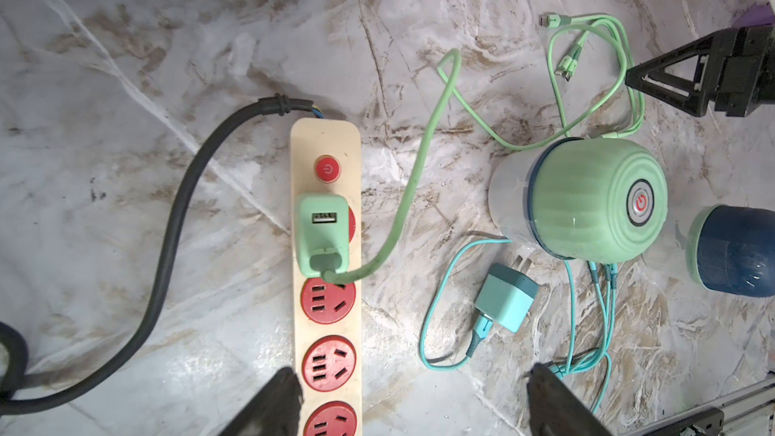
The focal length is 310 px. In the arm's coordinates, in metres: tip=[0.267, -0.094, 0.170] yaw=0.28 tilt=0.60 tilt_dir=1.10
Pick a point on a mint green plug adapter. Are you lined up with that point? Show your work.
Mint green plug adapter: pixel (321, 220)
Going straight down, the gripper lands at: (325, 265)
Gap right in the image ≈ -0.014 m
Gap up in the image ≈ 0.038 m
Image right, in the arm's axes = (cos(yaw), sin(yaw)) = (cos(0.28), sin(0.28)) = (0.961, 0.276)
Image up, in the arm's axes = (-sin(yaw), cos(yaw)) = (-0.276, 0.961)
Move = gap right * image right + gap up * image up = -0.014 * (0.961, 0.276) + 0.038 * (-0.276, 0.961) = (-0.024, 0.033) m
Target = tip + move = (0.267, -0.094) + (-0.024, 0.033) = (0.243, -0.061) m
Distance to move = sqrt((-0.024)^2 + 0.033^2) = 0.041 m
Lined up (within 0.02 m)? 0.041 >= 0.02, so no
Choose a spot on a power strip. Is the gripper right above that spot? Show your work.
Power strip: pixel (324, 142)
Going straight down, the gripper lands at: (325, 265)
Gap right in the image ≈ -0.004 m
Gap up in the image ≈ 0.083 m
Image right, in the arm's axes = (cos(yaw), sin(yaw)) = (cos(0.28), sin(0.28)) = (0.961, 0.276)
Image up, in the arm's axes = (-sin(yaw), cos(yaw)) = (-0.276, 0.961)
Move = gap right * image right + gap up * image up = -0.004 * (0.961, 0.276) + 0.083 * (-0.276, 0.961) = (-0.027, 0.079) m
Target = tip + move = (0.267, -0.094) + (-0.027, 0.079) = (0.240, -0.015) m
Distance to move = sqrt((-0.027)^2 + 0.079^2) = 0.083 m
Lined up (within 0.02 m)? 0.083 >= 0.02, so no
